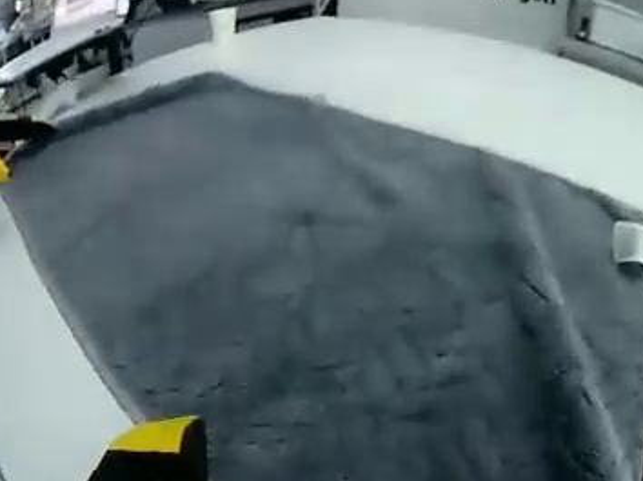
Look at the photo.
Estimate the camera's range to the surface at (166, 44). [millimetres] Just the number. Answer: 2341
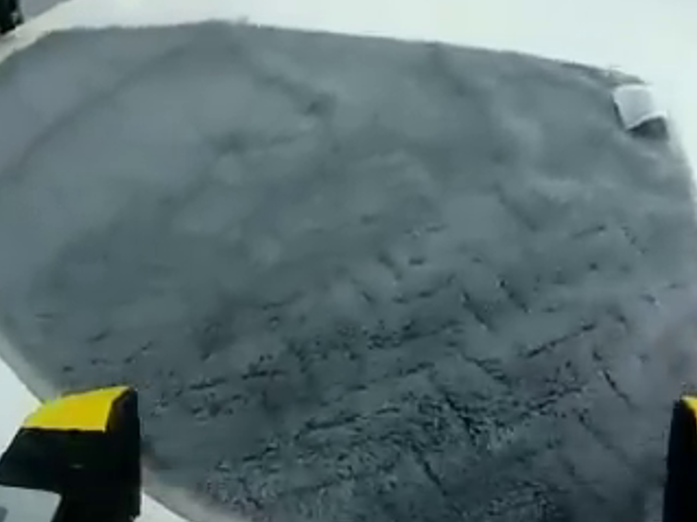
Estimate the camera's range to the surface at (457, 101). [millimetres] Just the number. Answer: 254
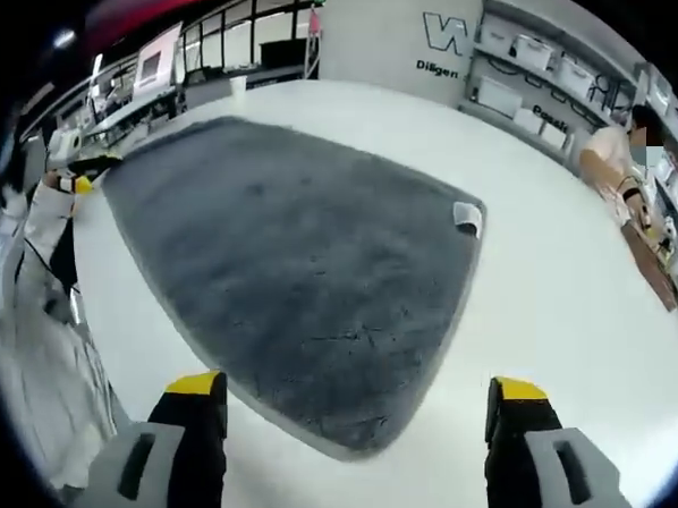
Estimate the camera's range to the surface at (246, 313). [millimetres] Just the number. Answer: 159
